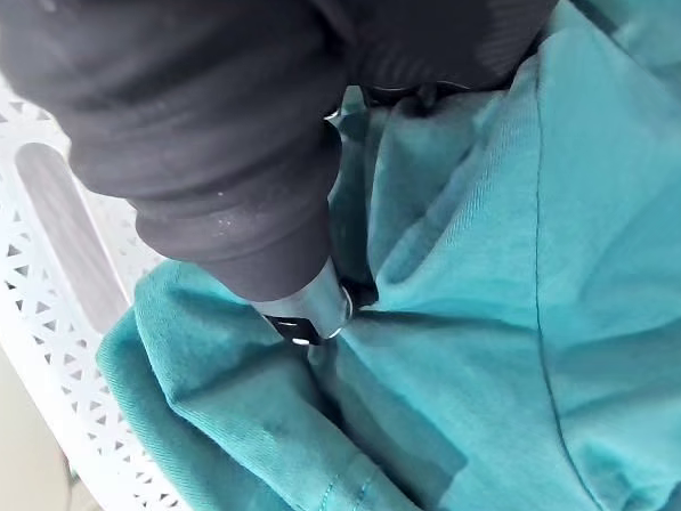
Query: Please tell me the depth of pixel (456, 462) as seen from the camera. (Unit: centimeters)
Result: approx. 9.9 cm
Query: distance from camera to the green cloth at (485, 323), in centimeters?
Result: approx. 9.7 cm
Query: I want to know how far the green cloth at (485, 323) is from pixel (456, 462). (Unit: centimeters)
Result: approx. 4.1 cm
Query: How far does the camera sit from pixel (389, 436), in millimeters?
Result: approx. 98 mm
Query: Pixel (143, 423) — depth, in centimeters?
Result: approx. 9.6 cm
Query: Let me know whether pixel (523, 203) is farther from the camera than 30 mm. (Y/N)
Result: Y
